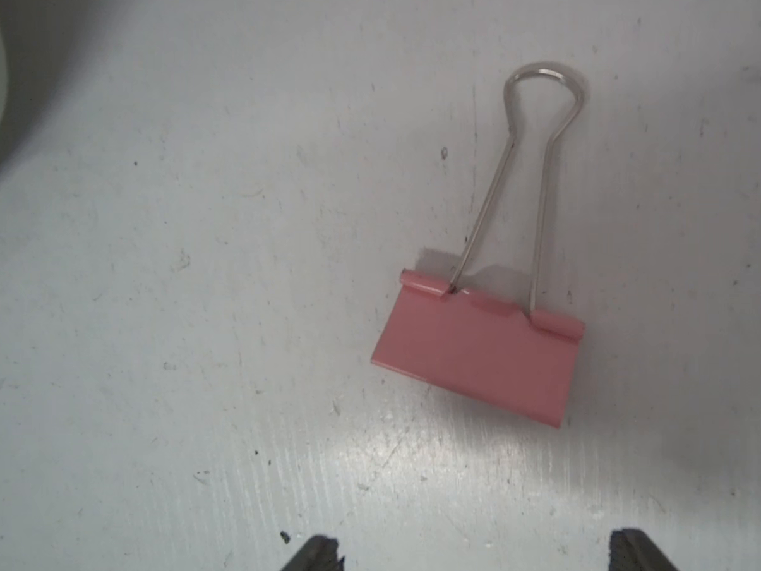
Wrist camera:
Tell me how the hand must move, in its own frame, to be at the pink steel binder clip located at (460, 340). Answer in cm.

Right: 0.2 cm; up: 3.1 cm; forward: 3.2 cm.

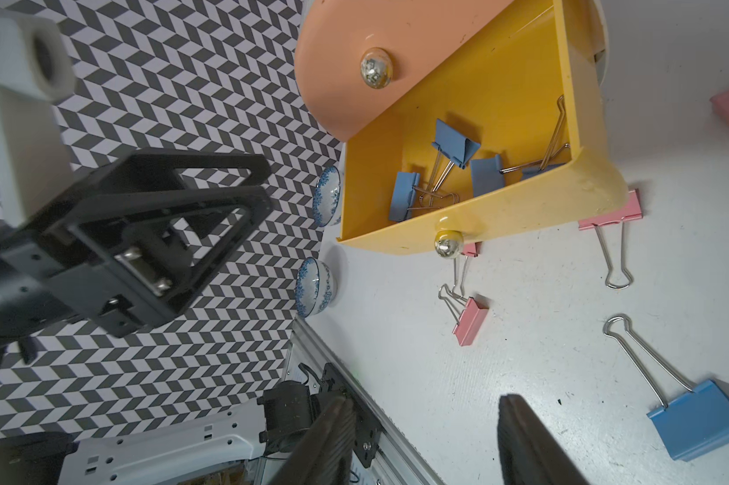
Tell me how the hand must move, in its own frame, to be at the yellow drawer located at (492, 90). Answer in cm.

Right: 7.0 cm; up: 7.9 cm; forward: 21.3 cm.

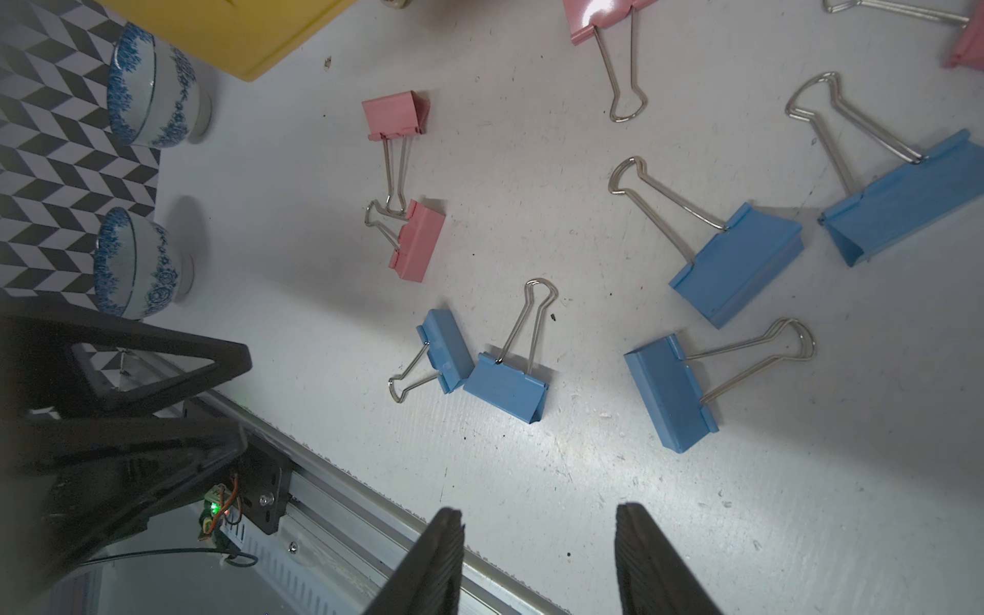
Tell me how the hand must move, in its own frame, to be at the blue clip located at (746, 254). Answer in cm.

Right: 10.0 cm; up: 4.3 cm; forward: 9.0 cm.

